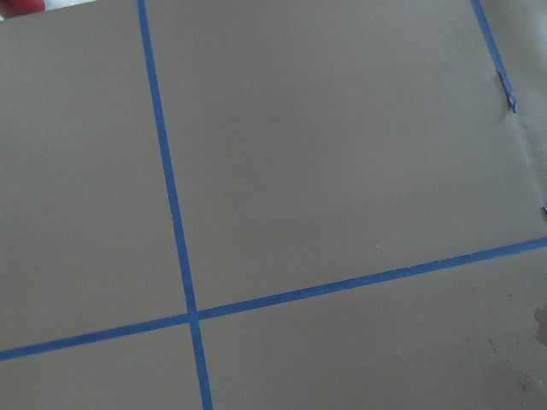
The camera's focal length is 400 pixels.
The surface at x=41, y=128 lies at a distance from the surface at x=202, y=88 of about 0.193m.
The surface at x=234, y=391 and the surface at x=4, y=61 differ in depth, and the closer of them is the surface at x=234, y=391.
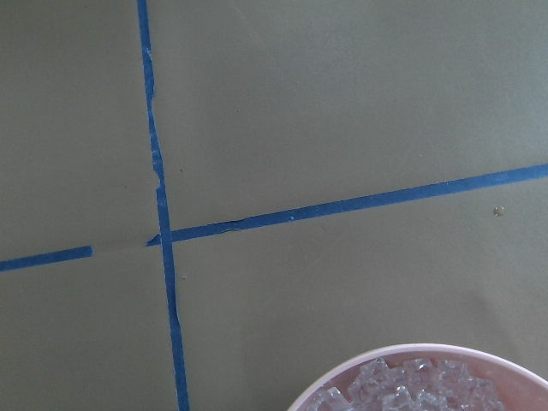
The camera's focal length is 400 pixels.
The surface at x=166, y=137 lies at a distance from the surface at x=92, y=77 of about 0.102m.
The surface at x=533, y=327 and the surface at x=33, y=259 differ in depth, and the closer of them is the surface at x=533, y=327.
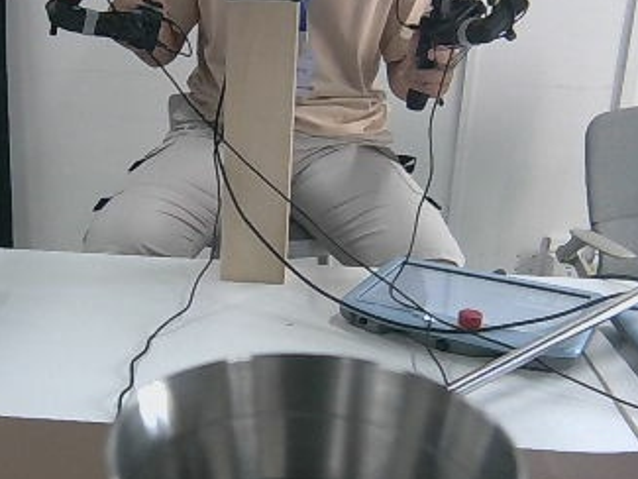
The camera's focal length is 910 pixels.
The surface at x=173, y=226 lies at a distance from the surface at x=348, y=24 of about 0.511m.
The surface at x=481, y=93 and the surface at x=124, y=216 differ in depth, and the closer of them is the surface at x=124, y=216.
